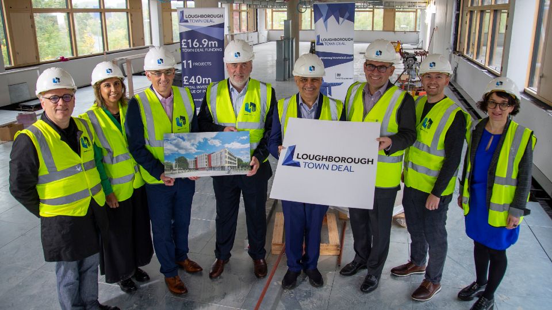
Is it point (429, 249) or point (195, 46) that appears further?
point (195, 46)

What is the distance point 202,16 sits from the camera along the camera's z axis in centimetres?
645

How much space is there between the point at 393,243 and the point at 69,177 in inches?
114

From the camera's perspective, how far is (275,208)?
4723 mm

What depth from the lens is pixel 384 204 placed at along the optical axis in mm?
3070

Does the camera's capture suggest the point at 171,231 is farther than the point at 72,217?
Yes

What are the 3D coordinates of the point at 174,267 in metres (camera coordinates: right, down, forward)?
(-0.80, 0.89, 3.30)

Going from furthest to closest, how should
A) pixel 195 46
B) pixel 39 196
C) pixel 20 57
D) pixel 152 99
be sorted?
pixel 20 57, pixel 195 46, pixel 152 99, pixel 39 196

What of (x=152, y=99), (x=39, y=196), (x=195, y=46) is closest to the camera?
(x=39, y=196)

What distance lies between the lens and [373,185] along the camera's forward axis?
112 inches

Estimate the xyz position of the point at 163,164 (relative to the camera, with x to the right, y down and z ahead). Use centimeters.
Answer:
(-82, 7, 304)

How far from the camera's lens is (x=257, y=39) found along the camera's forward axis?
3178 cm

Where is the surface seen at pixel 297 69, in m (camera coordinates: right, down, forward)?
(0.15, -0.60, 2.92)

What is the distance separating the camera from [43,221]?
8.32 ft

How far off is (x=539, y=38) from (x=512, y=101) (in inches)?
225

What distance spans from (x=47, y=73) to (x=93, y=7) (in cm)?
1431

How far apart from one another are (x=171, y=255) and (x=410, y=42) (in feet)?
104

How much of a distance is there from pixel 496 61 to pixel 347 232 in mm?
9097

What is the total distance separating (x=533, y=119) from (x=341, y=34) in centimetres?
348

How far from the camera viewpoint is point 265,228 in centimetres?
352

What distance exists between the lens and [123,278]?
127 inches

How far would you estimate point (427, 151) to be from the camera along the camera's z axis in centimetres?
292

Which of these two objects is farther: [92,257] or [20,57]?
[20,57]
